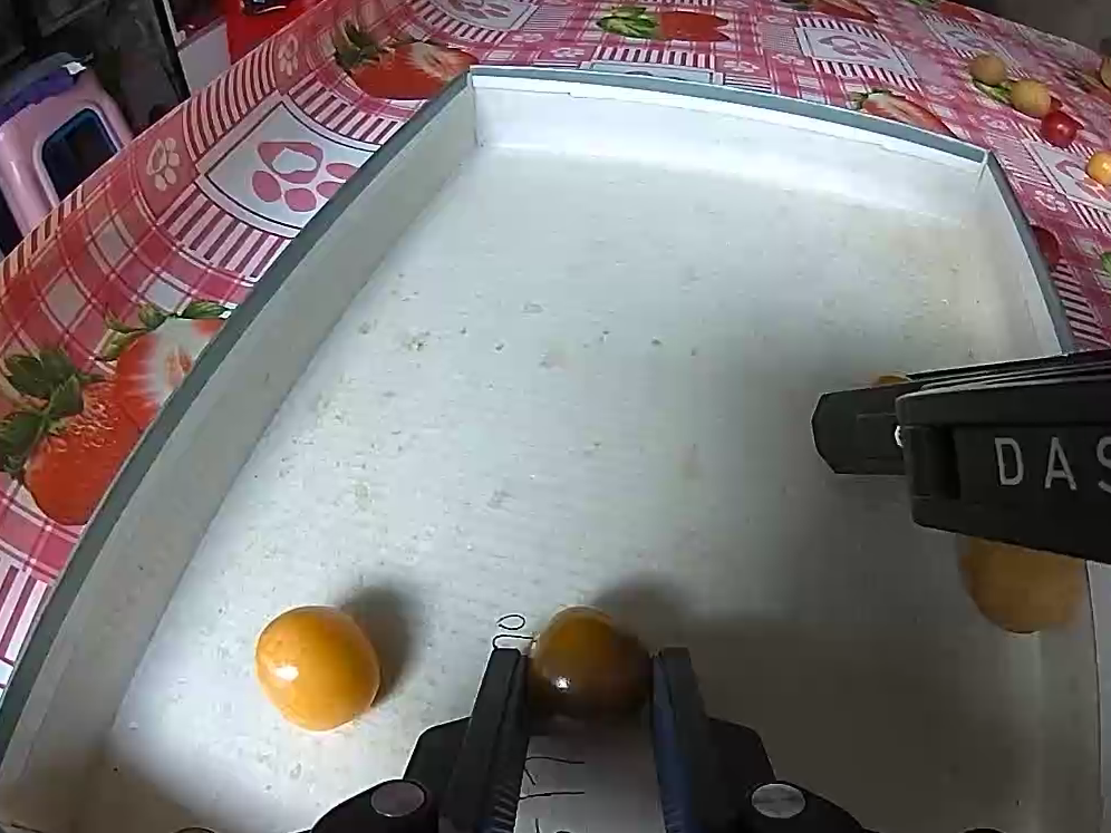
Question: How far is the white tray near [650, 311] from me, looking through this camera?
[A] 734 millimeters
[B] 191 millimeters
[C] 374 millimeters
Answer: B

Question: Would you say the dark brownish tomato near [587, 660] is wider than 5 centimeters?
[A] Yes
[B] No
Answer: B

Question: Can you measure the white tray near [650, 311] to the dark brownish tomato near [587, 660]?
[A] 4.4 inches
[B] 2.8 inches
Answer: A

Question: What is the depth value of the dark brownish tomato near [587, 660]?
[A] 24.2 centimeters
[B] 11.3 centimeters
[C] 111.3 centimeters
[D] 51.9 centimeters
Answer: B

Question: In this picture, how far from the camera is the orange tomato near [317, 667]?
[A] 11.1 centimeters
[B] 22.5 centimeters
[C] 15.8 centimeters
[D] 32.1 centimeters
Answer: A

